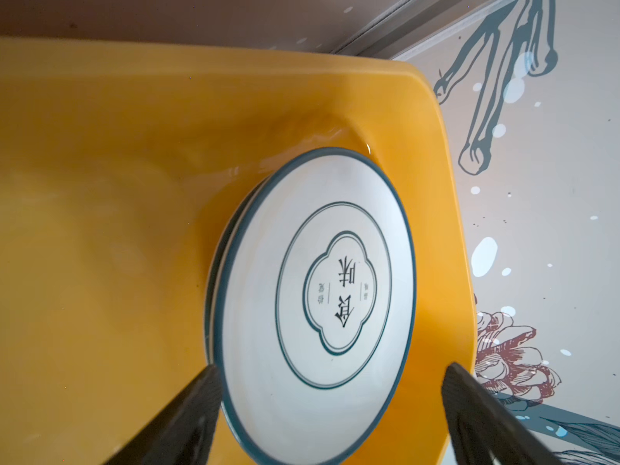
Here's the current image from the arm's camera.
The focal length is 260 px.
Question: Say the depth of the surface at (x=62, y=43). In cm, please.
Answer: 6.6 centimetres

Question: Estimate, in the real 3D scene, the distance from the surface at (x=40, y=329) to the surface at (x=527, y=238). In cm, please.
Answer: 39.8 centimetres

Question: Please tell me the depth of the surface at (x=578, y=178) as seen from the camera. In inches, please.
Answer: 9.0 inches

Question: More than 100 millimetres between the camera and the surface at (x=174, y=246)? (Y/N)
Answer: Y

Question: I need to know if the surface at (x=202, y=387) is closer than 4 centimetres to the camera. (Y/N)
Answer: N

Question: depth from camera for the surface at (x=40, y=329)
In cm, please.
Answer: 11.0 centimetres

